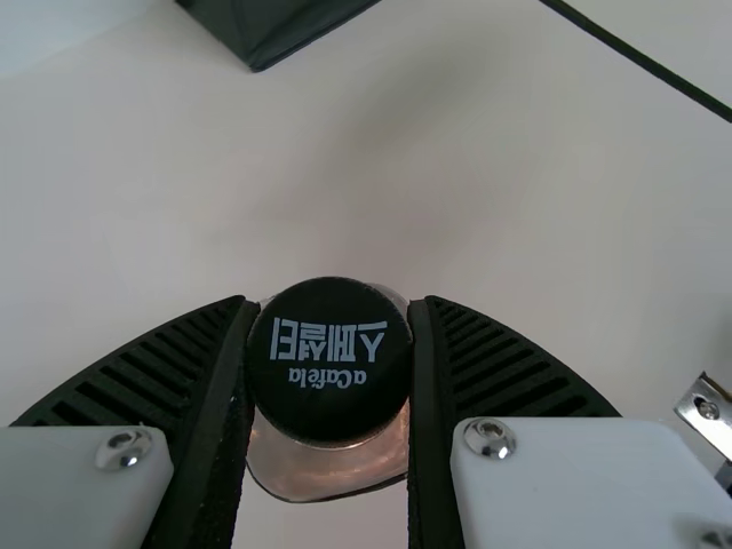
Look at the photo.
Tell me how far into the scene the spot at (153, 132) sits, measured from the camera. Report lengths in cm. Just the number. 37.3
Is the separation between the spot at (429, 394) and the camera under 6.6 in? Yes
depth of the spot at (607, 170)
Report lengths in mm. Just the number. 371
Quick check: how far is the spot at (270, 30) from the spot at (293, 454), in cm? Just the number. 37.9
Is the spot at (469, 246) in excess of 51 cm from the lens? No
